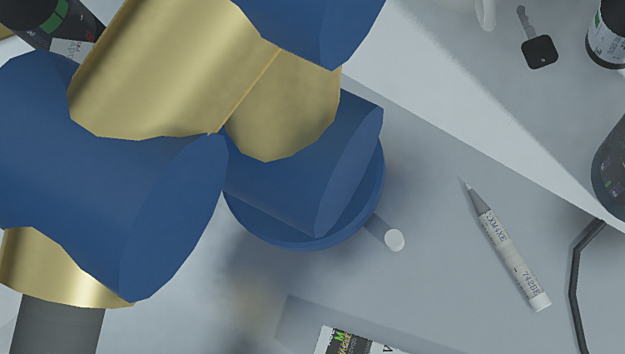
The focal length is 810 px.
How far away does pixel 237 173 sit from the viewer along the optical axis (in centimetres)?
58.0

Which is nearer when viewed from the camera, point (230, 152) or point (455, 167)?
point (230, 152)

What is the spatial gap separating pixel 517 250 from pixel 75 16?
1.411ft

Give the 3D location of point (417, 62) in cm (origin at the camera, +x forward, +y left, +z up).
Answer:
(73.6, -9.5, 10.4)

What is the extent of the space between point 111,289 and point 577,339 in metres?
0.400

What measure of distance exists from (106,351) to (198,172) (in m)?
0.326

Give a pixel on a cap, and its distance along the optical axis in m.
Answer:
(394,240), 0.678 m

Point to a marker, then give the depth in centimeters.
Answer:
(509, 252), 67.3 centimeters

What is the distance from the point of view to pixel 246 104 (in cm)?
51.1

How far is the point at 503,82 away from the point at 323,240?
0.215 m

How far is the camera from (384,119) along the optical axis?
729 millimetres

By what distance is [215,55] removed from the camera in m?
0.417

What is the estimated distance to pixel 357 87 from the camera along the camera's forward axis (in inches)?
29.12

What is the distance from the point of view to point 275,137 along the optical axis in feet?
1.762

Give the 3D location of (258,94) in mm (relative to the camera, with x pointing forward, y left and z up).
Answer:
(494, 33, 50)

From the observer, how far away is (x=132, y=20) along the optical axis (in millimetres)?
422

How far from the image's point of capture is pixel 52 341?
0.460 meters

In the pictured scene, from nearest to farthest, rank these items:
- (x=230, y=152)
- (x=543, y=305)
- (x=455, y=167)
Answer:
(x=230, y=152)
(x=543, y=305)
(x=455, y=167)

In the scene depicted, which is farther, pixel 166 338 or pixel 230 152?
pixel 166 338

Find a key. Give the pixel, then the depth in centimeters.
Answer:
[536,44], 71.9 centimeters
